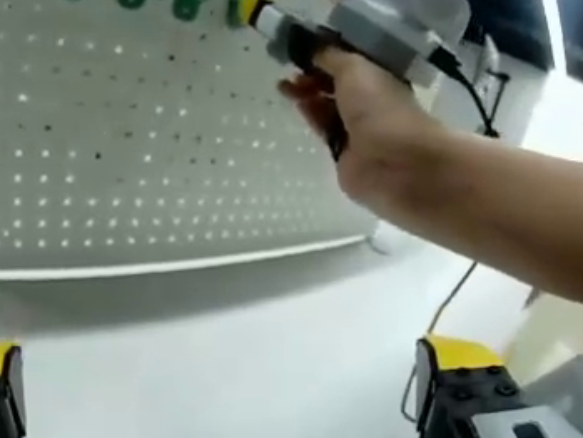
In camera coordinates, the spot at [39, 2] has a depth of 7.2 inches.
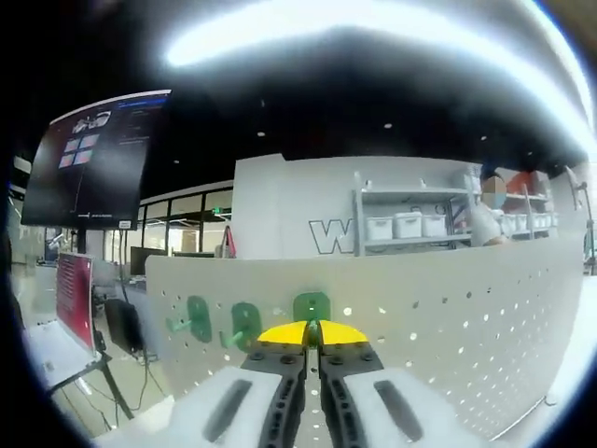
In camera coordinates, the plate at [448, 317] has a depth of 4.5 inches.
